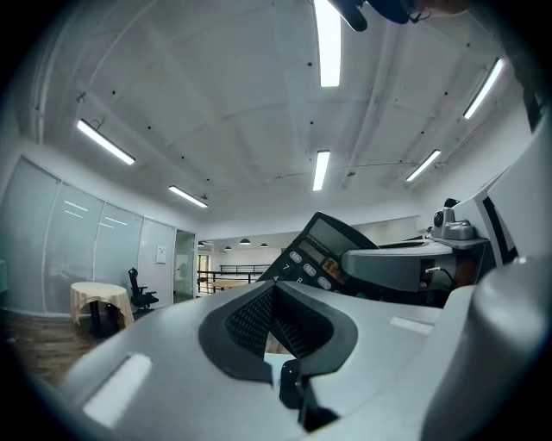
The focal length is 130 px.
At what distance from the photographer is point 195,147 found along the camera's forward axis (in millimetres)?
2416

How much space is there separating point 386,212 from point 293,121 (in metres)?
3.806

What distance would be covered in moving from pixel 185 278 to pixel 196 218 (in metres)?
2.225

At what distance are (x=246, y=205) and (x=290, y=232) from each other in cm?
178.4

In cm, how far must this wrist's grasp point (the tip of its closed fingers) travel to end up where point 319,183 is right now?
265.7

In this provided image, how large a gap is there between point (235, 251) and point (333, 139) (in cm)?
595.0

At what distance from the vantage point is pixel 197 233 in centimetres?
443.0

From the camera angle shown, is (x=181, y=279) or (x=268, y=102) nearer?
(x=268, y=102)

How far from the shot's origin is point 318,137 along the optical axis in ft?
7.727

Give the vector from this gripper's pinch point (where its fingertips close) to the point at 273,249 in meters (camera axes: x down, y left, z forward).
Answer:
(1.372, 0.047, 5.710)

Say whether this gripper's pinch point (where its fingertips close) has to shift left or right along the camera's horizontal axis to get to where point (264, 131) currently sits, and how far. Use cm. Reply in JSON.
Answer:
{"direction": "left", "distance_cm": 20.9}

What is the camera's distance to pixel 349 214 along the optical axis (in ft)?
11.913

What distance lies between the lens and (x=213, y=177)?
351.2cm

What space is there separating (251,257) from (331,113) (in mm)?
5946

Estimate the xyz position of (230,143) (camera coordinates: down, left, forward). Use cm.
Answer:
(-156.6, 91.6, 242.0)

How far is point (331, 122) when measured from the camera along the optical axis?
1999mm

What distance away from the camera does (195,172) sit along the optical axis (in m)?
3.148

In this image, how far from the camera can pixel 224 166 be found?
3138 millimetres

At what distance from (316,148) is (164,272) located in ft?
16.740

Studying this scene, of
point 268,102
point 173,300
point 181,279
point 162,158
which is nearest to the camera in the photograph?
point 268,102

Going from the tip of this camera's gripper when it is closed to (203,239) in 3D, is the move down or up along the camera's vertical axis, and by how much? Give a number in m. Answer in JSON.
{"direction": "down", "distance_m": 0.757}

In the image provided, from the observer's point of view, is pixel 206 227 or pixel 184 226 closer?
pixel 184 226

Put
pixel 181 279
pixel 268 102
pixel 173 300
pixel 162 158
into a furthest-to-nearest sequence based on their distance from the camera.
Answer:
1. pixel 181 279
2. pixel 173 300
3. pixel 162 158
4. pixel 268 102

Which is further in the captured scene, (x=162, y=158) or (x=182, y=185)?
(x=182, y=185)

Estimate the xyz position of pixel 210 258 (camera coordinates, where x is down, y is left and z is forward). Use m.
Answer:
(2.145, 3.351, 6.276)

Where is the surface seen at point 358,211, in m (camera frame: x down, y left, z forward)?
(-0.208, -2.571, 3.594)

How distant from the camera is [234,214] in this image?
14.600ft
